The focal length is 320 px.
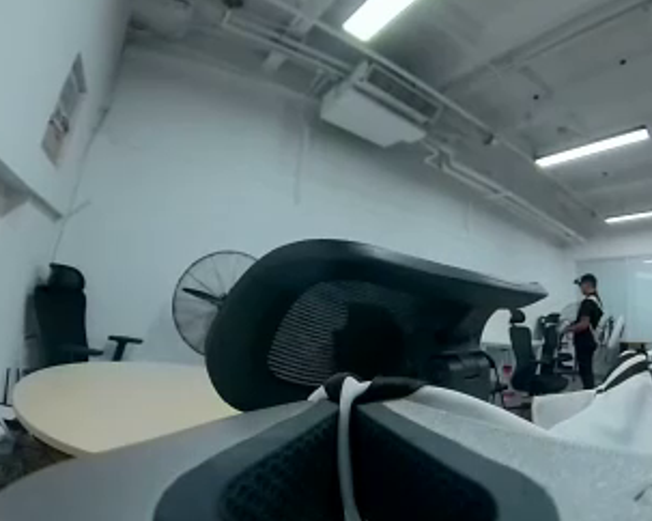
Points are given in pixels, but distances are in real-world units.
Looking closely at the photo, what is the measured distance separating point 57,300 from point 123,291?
502mm

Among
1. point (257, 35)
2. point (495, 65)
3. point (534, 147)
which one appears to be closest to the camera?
point (257, 35)

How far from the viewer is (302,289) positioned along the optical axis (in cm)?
24.2

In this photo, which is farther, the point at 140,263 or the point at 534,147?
the point at 534,147

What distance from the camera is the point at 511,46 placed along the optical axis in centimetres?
235.9

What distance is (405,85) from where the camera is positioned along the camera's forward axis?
2.614m

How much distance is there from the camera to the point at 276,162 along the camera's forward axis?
291.2cm

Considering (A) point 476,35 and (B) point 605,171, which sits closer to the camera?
(A) point 476,35

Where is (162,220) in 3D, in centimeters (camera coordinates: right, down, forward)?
(-127.1, -29.4, 239.3)

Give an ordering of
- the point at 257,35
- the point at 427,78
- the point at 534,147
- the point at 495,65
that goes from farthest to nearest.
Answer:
1. the point at 534,147
2. the point at 427,78
3. the point at 495,65
4. the point at 257,35

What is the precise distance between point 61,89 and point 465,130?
3.931 metres

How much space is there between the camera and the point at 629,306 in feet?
15.308

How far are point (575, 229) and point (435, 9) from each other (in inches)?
226.27

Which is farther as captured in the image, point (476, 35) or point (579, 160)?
point (579, 160)

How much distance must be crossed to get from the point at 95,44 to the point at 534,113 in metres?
4.596

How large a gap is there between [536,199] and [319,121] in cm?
412.4

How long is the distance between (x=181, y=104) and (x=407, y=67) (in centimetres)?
220.9

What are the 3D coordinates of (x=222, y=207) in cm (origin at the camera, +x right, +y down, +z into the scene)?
(-86.5, -43.2, 264.6)

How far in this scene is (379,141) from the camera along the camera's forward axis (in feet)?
10.818

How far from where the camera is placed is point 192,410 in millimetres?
1050

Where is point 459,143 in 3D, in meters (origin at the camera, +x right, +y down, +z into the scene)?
(1.685, -1.481, 3.754)

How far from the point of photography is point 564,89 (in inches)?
114.80

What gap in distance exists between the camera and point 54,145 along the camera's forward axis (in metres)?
1.475
